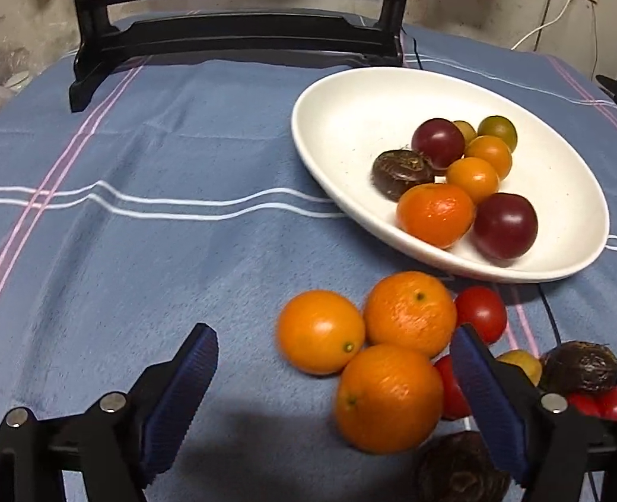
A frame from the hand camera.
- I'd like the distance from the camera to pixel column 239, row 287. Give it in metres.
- I'd say 0.187 m.
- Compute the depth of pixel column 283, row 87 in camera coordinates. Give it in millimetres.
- 339 mm from the camera.
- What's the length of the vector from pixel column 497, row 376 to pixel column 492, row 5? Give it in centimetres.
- 118.3 cm or so.
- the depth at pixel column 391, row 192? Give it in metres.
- Maybe 0.221 m.
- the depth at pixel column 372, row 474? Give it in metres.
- Close to 0.132 m.
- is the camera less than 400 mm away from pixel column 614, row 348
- yes
